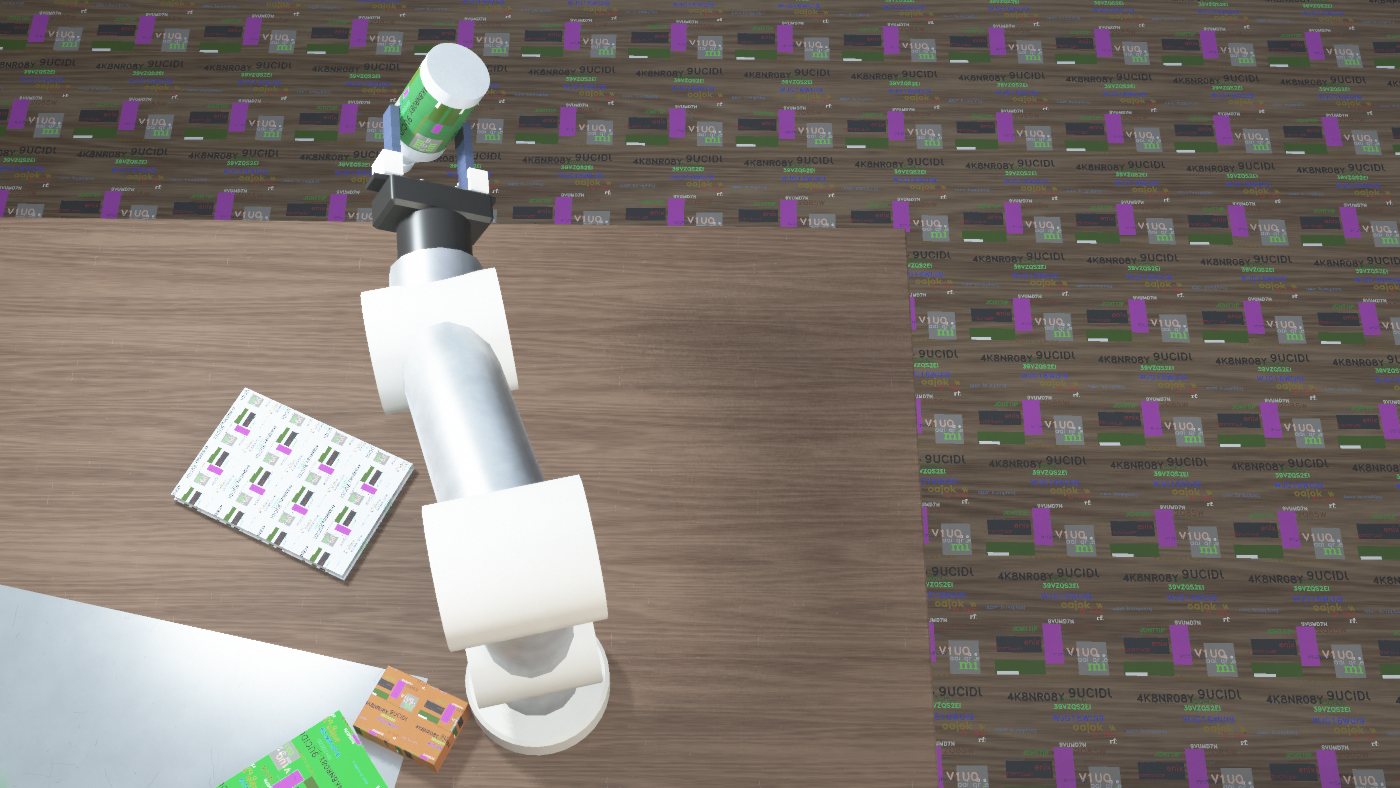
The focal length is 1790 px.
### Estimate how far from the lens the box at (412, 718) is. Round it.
1.8 m

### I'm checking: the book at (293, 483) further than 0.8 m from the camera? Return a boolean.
True

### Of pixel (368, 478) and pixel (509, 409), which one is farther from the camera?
Pixel (368, 478)

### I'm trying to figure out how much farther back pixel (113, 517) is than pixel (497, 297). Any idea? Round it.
0.4 m

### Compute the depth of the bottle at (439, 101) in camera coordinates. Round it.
1.6 m

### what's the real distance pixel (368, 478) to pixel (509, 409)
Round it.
0.5 m

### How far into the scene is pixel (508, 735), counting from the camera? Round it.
1.7 m

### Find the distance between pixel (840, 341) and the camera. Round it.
2.0 m

